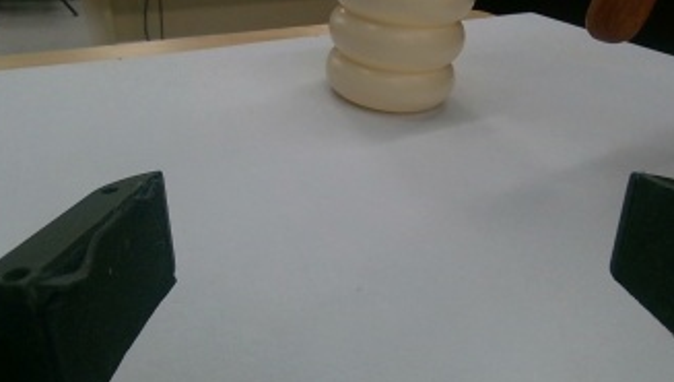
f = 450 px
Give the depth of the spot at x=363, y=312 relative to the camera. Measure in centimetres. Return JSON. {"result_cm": 18.5}
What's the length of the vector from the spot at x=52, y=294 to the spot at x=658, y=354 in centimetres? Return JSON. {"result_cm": 21.2}
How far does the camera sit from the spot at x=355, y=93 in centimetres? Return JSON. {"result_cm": 33.4}
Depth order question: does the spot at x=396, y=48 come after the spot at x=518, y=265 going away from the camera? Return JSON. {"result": true}
